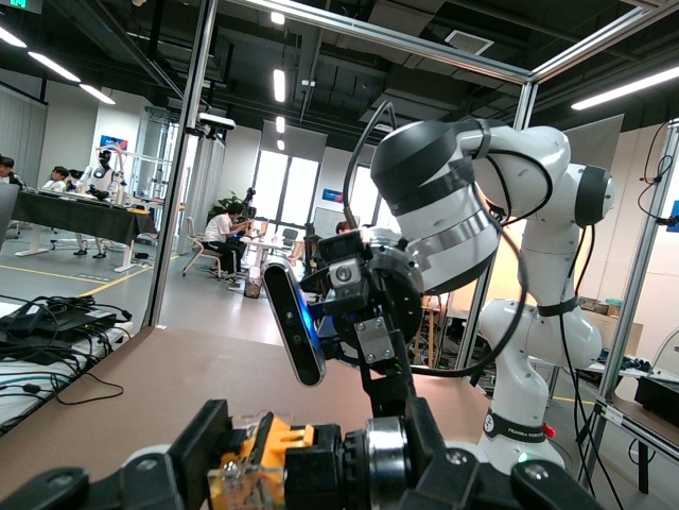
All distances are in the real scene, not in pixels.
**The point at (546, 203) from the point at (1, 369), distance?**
~119.1 centimetres

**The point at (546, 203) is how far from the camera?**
Around 58.9 centimetres.

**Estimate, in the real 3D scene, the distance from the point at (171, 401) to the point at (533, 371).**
About 84.8 centimetres.

